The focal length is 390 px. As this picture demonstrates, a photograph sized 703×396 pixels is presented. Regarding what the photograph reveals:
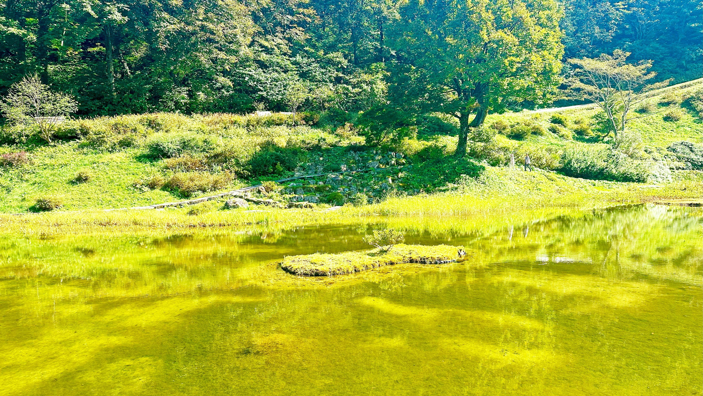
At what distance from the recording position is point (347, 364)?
174 inches

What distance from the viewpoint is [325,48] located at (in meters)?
50.8

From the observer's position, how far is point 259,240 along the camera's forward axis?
1269 centimetres

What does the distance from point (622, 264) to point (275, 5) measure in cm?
5470

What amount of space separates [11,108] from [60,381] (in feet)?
99.3

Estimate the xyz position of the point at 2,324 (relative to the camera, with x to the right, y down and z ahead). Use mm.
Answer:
(-5316, 1931, 5945)

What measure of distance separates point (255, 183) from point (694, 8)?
77.2 meters

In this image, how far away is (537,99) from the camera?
949 inches

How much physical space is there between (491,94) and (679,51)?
54.9 m

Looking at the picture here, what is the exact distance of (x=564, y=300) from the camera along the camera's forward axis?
6.31 m

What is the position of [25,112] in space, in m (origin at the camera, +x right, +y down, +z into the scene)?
(-22.81, -6.00, 27.31)

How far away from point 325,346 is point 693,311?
17.7ft

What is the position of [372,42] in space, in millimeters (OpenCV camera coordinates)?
(2786, -20270, 51000)

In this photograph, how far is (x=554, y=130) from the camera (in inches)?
1476

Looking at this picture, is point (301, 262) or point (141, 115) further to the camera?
point (141, 115)

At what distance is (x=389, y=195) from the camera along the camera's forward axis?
21.2 metres

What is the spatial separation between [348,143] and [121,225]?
57.4ft

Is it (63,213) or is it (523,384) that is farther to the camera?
(63,213)

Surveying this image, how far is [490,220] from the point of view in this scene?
52.1ft

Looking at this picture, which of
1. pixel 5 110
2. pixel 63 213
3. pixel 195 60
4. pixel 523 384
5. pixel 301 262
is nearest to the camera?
pixel 523 384

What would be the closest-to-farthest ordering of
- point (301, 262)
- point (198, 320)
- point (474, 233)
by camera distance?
1. point (198, 320)
2. point (301, 262)
3. point (474, 233)

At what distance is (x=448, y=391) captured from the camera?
387 cm
